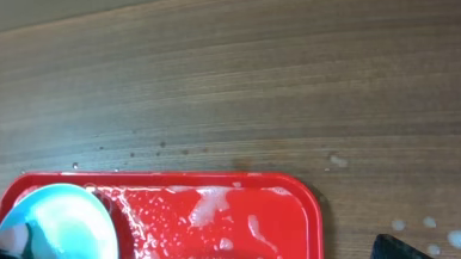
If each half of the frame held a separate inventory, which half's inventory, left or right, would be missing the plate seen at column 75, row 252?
right
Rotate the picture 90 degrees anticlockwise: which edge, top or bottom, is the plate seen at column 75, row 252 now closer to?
bottom
